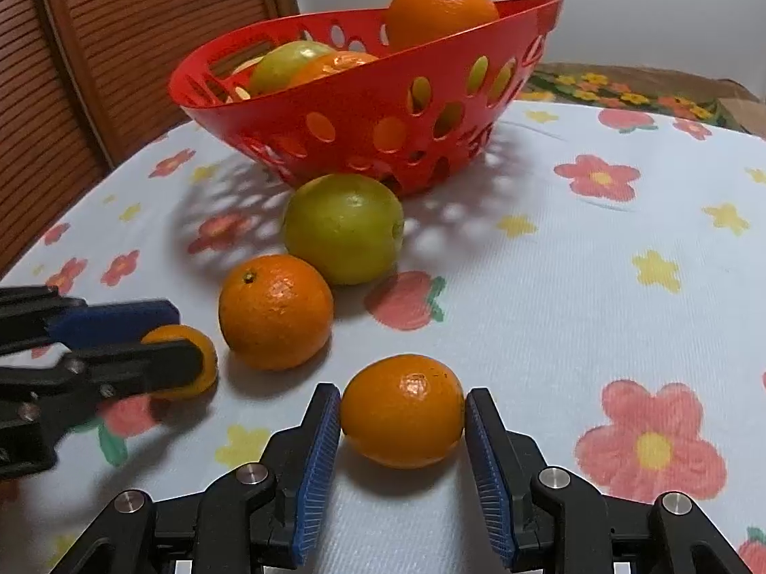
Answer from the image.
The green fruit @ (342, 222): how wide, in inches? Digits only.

1.9

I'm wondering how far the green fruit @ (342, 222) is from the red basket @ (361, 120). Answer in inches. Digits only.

1.7

